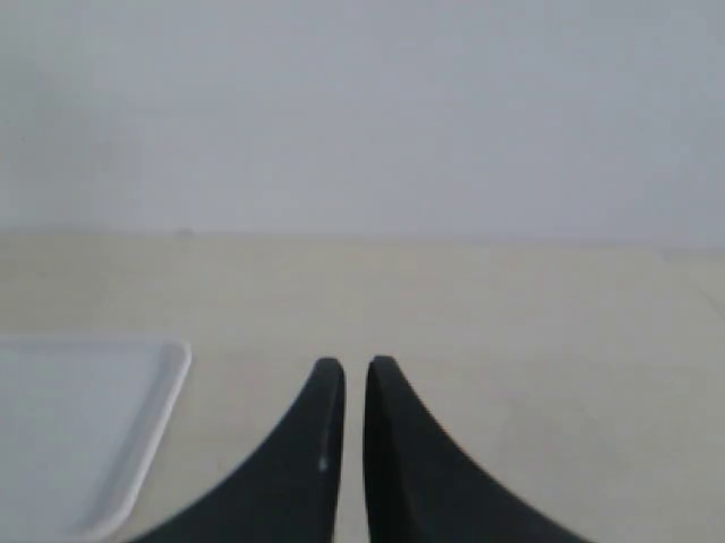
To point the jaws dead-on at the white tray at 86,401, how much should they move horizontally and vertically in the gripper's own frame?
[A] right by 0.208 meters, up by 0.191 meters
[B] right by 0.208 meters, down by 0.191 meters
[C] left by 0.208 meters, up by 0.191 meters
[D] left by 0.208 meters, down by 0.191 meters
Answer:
[D]
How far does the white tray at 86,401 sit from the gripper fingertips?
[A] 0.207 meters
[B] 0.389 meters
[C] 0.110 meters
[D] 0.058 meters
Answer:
[B]
